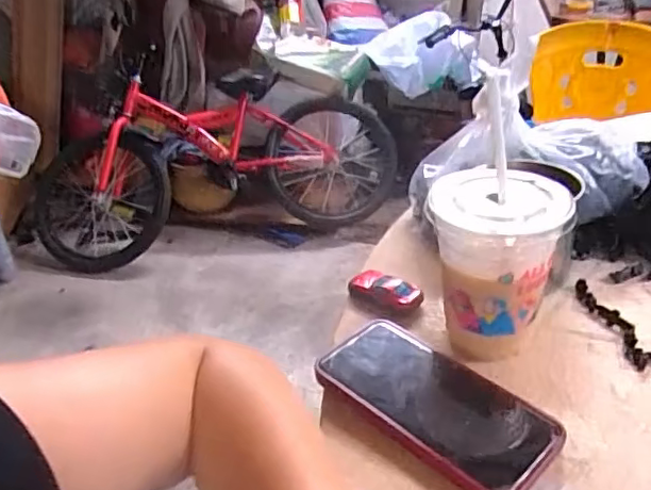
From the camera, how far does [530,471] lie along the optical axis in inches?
13.78

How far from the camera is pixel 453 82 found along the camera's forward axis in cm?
224.0

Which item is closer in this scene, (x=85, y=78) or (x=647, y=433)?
(x=647, y=433)

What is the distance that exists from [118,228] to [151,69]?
54.1 cm

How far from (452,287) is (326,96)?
5.781 ft

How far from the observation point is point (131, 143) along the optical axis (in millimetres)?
1961

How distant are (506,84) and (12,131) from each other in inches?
65.73

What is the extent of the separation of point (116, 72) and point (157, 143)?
27.0 cm

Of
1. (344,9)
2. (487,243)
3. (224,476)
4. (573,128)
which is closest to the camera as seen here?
(224,476)

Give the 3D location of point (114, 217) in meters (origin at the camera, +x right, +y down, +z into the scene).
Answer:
(-0.692, -0.089, 2.005)

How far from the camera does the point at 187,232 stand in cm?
210.6

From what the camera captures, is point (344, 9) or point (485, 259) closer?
point (485, 259)

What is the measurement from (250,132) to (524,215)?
5.729ft

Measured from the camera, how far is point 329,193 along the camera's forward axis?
2.249 meters

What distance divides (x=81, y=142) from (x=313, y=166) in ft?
2.549

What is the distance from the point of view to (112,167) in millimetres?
1992

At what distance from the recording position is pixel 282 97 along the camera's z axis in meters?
2.168

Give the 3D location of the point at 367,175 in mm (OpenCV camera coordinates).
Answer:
(149, -247, 2148)

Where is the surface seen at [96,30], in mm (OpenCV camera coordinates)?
(-762, -713, 2032)

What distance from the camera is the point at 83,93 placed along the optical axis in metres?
2.058

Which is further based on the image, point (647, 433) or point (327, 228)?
point (327, 228)

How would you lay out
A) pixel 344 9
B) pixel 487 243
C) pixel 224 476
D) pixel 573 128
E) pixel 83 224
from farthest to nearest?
pixel 344 9 > pixel 83 224 > pixel 573 128 > pixel 487 243 > pixel 224 476

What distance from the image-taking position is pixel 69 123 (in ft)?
6.784
